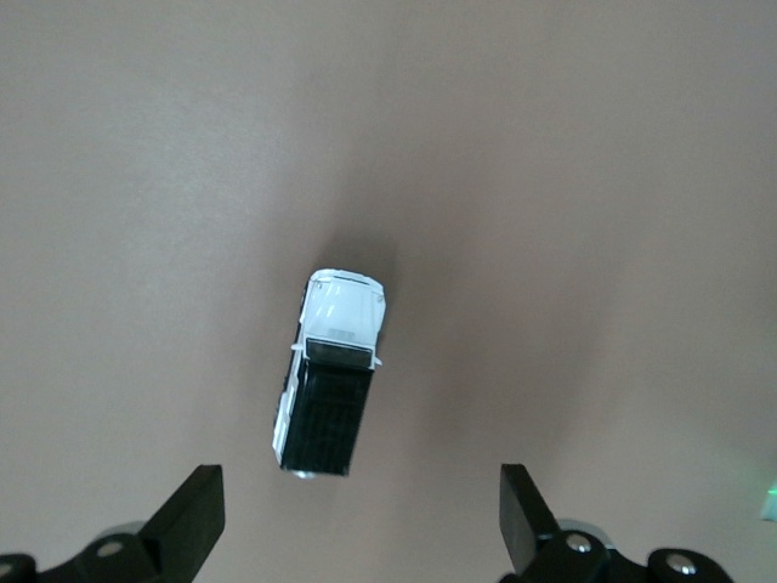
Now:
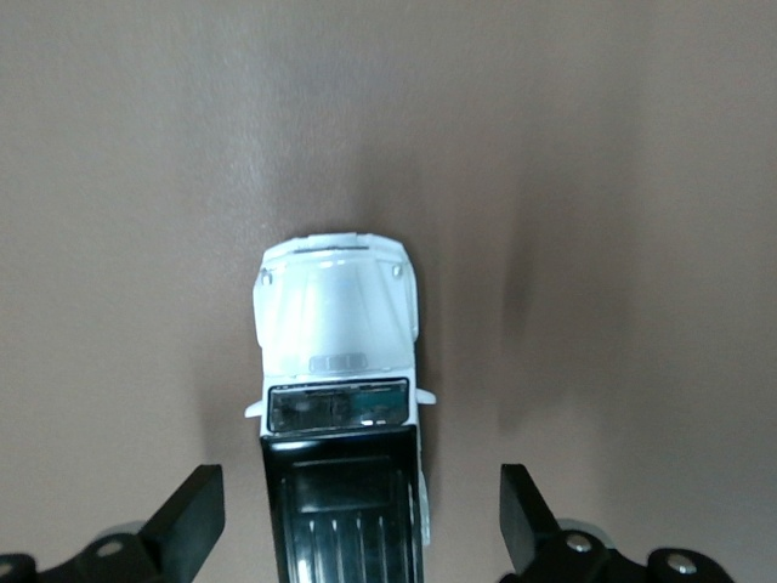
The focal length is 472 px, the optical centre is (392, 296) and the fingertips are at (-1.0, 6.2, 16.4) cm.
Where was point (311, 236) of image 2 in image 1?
[341, 270]
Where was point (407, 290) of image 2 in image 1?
[381, 309]
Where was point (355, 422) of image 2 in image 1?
[346, 362]
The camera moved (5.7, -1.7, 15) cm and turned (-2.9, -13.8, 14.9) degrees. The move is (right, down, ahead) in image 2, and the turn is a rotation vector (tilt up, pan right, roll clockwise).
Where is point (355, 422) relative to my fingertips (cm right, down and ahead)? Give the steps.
In image 1: (346, 362)
Lens distortion: small
Corrected for the turn = (346, 362) rotated by (2.9, 13.8, -14.9) degrees = (475, 333)
Shift in x = 475 - 355 = 120 px
Pixels from centre = 475 - 392 = 83 px
Depth = (focal length * move right - pixels from centre * move ahead) / shift = (472 * 5.7 - 83 * 15) / 120 = (2690.4 - 1245) / 120 = 1445.4 / 120 = 12.0 cm
Right of the camera = (x - centre x) * depth / focal length = (355 - 392) * 12.0 / 472 = -0.9 cm
Down from the camera = (y - centre y) * depth / focal length = (422 - 296) * 12.0 / 472 = 3.2 cm
Offset = (right, down, depth) - fingertips = (-0.9, 3.2, 12.0) - (-1.0, 6.2, 16.4) = (0.1, -3.0, -4.4) cm
Between the fingers? no
